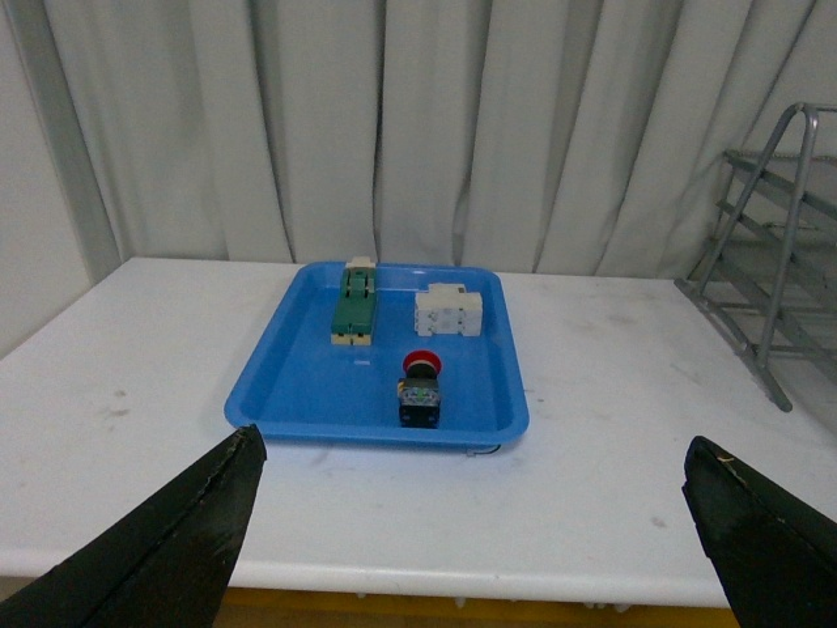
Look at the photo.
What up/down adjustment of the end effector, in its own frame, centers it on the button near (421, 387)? 22.0 centimeters down
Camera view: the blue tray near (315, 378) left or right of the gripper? left
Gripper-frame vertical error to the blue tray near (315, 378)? 24.9 centimeters down
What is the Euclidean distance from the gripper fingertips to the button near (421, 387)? 37.6 centimeters
